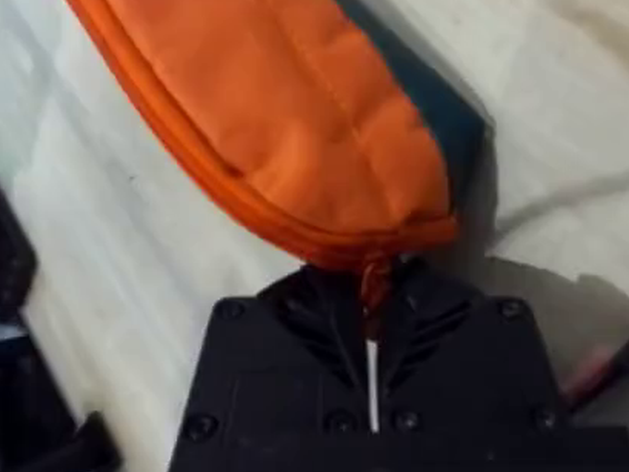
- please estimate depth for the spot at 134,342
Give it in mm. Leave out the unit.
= 397
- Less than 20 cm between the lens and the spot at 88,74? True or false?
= false
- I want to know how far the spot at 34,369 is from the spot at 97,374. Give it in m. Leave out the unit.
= 1.305
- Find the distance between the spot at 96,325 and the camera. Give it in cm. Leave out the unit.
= 43.1
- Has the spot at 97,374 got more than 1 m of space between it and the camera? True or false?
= false
